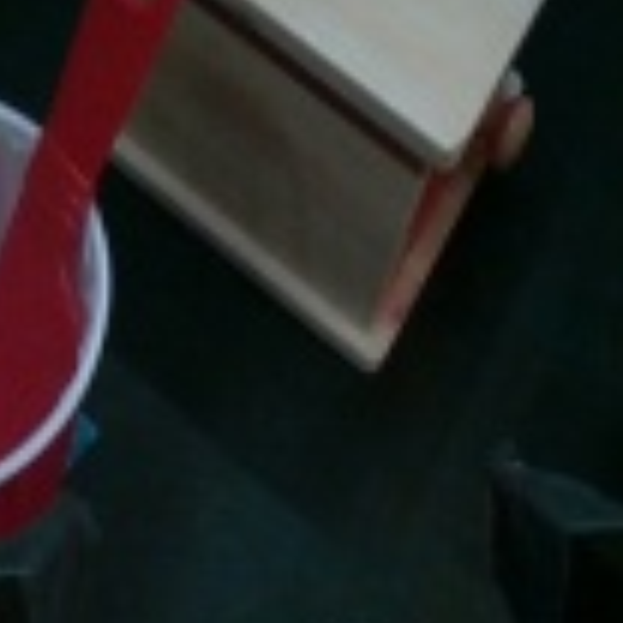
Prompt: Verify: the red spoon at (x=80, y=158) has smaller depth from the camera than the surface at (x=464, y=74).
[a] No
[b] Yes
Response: b

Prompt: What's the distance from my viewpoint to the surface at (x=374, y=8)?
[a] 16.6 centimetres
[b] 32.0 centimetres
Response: b

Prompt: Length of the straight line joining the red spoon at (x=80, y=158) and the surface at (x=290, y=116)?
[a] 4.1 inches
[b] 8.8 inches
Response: a

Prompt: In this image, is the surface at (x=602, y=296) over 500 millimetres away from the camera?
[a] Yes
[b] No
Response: b

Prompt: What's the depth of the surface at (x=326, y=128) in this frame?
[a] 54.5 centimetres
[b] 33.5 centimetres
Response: b

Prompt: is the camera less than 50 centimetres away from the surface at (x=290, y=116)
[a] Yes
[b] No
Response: a

